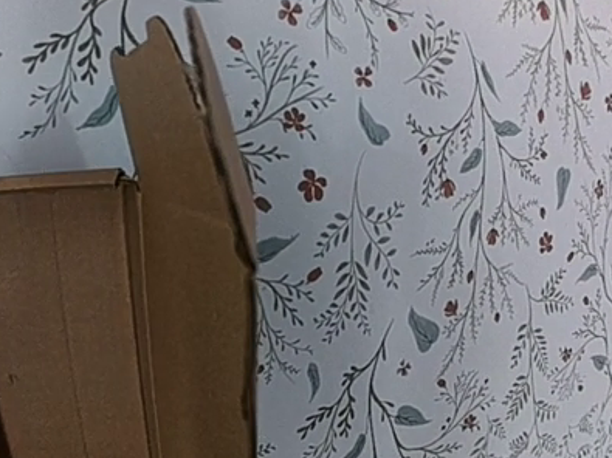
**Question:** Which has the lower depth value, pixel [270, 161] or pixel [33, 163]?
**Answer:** pixel [33, 163]

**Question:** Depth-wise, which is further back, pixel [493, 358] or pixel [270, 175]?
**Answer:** pixel [493, 358]

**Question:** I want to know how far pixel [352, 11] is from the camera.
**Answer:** 278 millimetres

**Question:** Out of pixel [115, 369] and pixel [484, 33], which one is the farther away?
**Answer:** pixel [484, 33]

